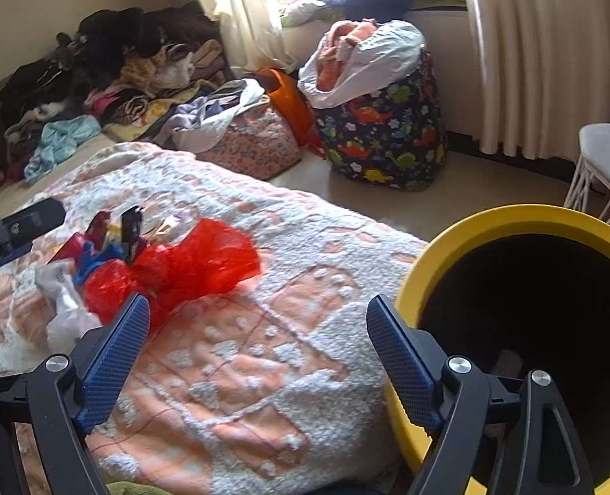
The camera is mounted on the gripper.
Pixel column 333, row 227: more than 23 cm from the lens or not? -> yes
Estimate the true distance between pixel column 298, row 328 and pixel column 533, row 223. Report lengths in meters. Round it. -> The direct distance between pixel column 298, row 328 and pixel column 533, row 223 works out to 0.24 m.
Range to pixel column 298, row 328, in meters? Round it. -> The distance between the lens and pixel column 298, row 328 is 0.24 m.
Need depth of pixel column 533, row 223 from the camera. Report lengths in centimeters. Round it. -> Seen from the camera, pixel column 533, row 223 lies at a depth of 25 cm.
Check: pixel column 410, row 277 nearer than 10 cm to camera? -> no
